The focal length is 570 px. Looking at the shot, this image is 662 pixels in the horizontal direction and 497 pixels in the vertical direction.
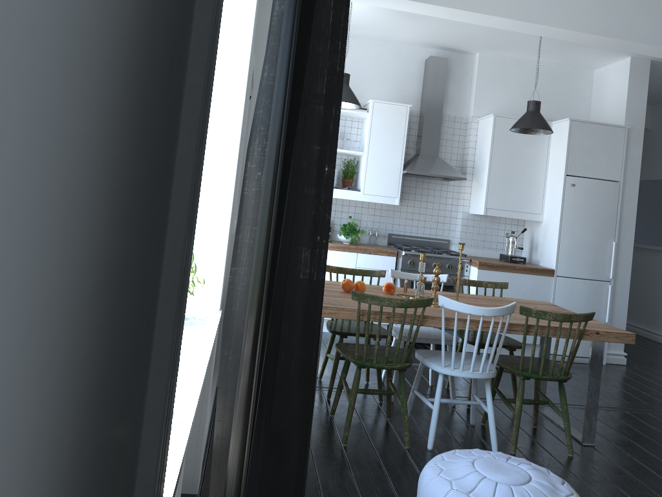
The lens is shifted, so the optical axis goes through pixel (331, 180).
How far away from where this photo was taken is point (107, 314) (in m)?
0.48

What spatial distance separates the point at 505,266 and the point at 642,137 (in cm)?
197

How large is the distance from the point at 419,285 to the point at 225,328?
2.72 meters

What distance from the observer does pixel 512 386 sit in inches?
156

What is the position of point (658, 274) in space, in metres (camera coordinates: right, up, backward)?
(4.20, -1.20, -7.31)

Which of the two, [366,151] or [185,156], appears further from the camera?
[366,151]

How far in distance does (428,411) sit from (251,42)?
264cm

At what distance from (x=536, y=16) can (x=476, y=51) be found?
217 centimetres

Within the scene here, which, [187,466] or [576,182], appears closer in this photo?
[187,466]

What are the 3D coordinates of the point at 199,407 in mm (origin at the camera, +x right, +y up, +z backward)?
(-555, -956, -2401)

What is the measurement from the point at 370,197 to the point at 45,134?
5.54 metres

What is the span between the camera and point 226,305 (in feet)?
3.66

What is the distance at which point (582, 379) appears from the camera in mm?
4947

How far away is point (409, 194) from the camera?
6240 mm

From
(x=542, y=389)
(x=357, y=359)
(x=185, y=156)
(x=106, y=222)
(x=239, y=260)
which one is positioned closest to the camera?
(x=106, y=222)

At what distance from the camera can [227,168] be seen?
8.00ft

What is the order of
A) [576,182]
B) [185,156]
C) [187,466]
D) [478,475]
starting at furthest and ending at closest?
1. [576,182]
2. [187,466]
3. [478,475]
4. [185,156]

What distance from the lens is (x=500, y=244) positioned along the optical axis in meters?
6.22

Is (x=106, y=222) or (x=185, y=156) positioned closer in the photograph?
(x=106, y=222)

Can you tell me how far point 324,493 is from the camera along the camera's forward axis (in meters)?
2.52

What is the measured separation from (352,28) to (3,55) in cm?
589

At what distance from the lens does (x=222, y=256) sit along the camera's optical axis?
2.43 meters

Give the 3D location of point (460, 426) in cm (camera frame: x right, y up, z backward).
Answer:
(80, -151, -351)
